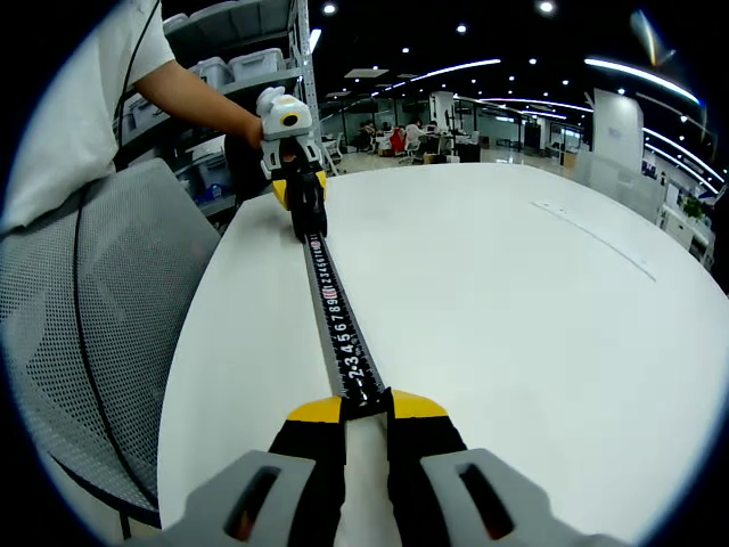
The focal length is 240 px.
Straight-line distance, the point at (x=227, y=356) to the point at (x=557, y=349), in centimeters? 25.0 centimeters
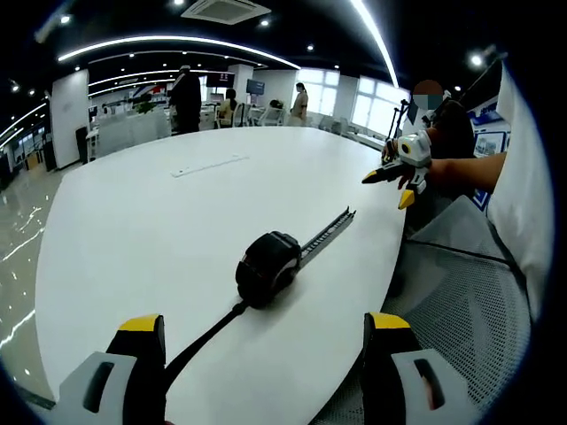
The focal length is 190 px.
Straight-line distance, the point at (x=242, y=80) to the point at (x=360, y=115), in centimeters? 397.4 centimeters
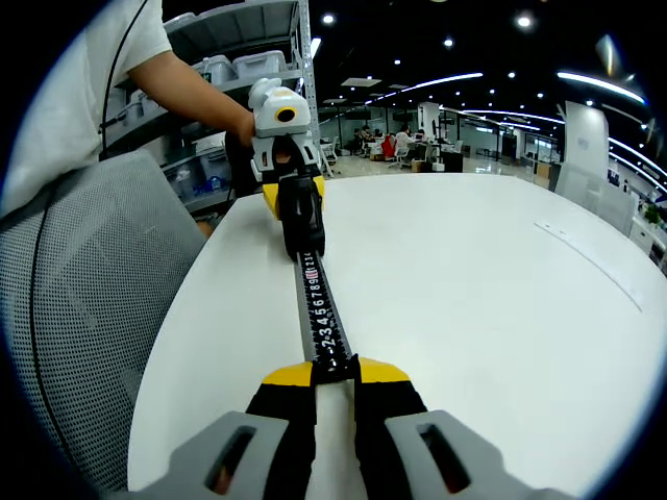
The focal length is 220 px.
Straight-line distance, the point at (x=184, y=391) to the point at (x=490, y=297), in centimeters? 25.7 centimeters
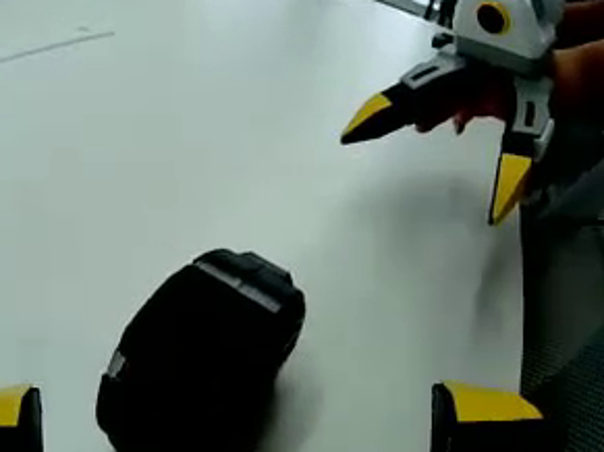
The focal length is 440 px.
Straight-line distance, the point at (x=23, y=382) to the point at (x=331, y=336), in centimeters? 16.1 centimeters
